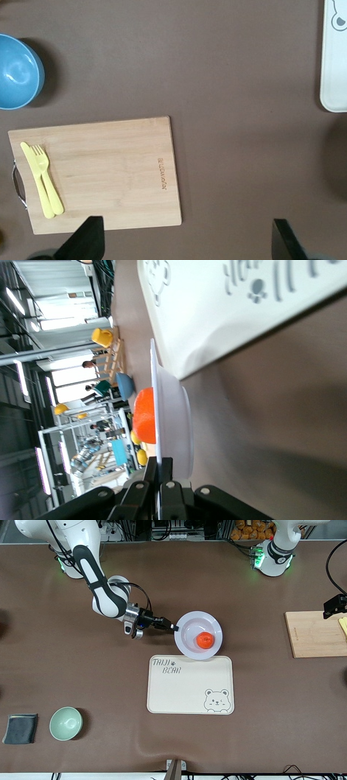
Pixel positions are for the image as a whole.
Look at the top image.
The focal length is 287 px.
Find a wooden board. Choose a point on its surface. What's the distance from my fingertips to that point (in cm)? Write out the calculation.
Where the fingertips would meet: at (188, 234), depth: about 16.4 cm
Wooden board: at (102, 173), depth: about 58.8 cm
Ahead = object depth - fingertip depth = 58.8 - 16.4 = 42.4 cm
Right of the fingertips: about -20.5 cm
Down from the fingertips: about 3.4 cm
Distance = sqrt(ahead^2 + right^2 + down^2) = sqrt(42.4^2 + (-20.5)^2 + 3.4^2) = 47.2 cm
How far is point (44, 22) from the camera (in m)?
0.538
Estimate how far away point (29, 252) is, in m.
0.647
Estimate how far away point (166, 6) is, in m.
0.530
